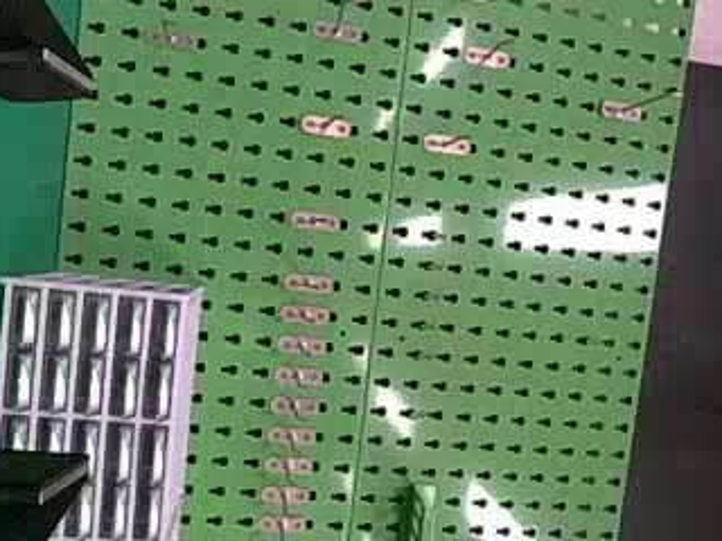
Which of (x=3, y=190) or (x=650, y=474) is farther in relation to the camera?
(x=650, y=474)

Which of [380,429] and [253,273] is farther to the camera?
[380,429]

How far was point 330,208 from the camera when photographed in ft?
2.538

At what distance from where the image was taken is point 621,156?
2.840 ft

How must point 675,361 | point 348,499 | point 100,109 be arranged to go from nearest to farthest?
1. point 100,109
2. point 348,499
3. point 675,361

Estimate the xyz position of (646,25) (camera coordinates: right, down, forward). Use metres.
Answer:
(0.487, -0.420, 0.871)

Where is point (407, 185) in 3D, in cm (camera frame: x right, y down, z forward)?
(7.2, -13.6, 79.6)

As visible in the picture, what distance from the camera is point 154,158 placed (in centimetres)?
71.7

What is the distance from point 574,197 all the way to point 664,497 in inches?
25.24

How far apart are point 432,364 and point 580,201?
0.375 meters

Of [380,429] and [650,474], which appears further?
[650,474]

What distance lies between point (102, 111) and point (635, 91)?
874 millimetres

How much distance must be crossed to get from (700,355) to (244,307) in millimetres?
886

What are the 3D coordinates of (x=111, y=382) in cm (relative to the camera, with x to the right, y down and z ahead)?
(-31.2, 14.0, 58.3)

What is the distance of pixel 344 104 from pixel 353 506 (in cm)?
65.5

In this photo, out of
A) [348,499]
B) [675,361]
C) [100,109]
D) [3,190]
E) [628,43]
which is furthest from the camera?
[675,361]

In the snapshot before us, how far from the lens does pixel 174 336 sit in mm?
590

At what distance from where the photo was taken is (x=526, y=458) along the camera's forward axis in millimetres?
863

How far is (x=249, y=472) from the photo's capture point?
0.770m

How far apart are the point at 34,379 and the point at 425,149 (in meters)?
0.643

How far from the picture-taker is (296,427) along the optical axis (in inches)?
30.74

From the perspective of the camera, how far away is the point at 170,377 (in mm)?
587

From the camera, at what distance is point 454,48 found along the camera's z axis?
0.808m
